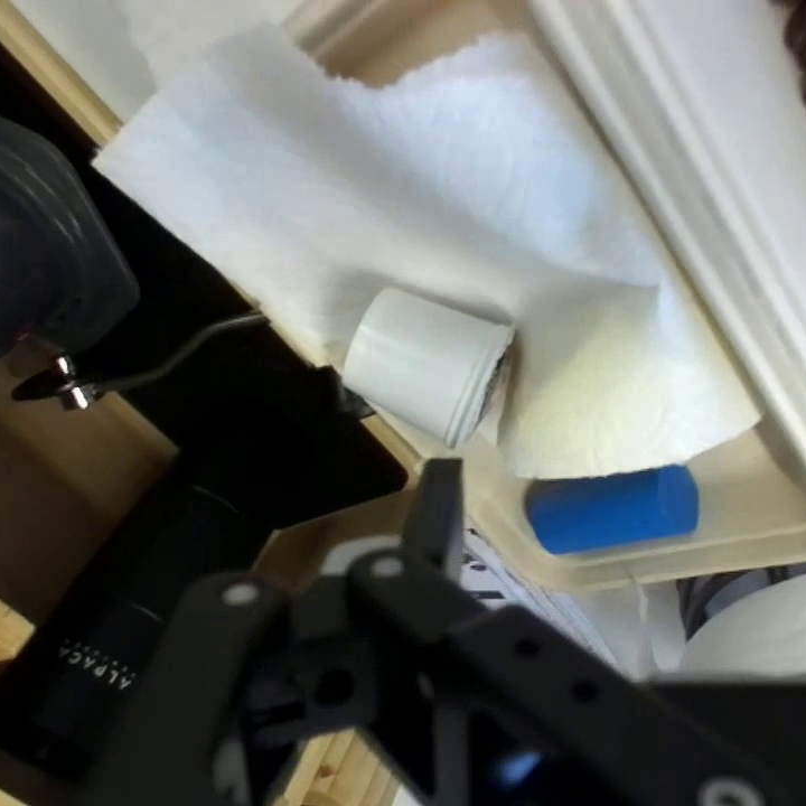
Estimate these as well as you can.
gripper opening for the K-cup: 4 centimeters
dist the white paper sheet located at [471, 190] to the K-cup located at [424, 365]: 5 centimeters
deeper of the white paper sheet and the beige take-away food container: The beige take-away food container
